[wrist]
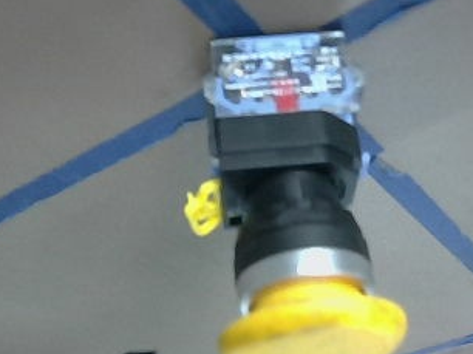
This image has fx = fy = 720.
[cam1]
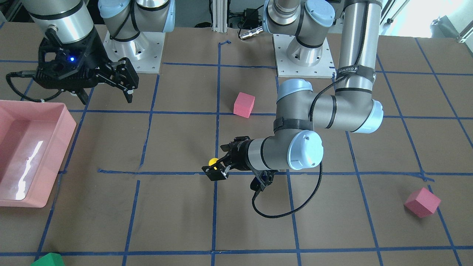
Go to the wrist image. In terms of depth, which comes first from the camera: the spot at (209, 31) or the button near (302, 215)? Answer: the button near (302, 215)
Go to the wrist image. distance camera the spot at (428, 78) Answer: around 19.3cm
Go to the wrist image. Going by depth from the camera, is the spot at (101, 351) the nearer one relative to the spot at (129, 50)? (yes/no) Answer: no
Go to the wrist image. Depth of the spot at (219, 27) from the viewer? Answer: around 17.2cm
